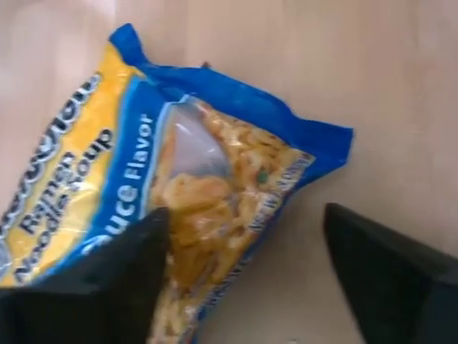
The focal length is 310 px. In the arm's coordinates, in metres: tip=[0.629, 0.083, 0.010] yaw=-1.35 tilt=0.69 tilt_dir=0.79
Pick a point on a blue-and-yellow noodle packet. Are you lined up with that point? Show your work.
Blue-and-yellow noodle packet: at (167, 137)
Going straight down, the gripper lands at: (244, 225)
Offset right in the picture ≈ -0.017 m
Offset up in the picture ≈ 0.027 m
Picture right, in the arm's axes = (cos(yaw), sin(yaw)) = (cos(-1.35), sin(-1.35)) = (0.219, -0.976)
Picture up, in the arm's axes = (-sin(yaw), cos(yaw)) = (0.976, 0.219)
Move = offset right × picture right + offset up × picture up = -0.017 × (0.219, -0.976) + 0.027 × (0.976, 0.219) = (0.023, 0.023) m
New position = tip + move = (0.629, 0.083) + (0.023, 0.023) = (0.652, 0.106) m
Distance to move = √(0.023² + 0.023²) = 0.033 m
Lined up (within 0.02 m)? 0.033 ≥ 0.02, so no
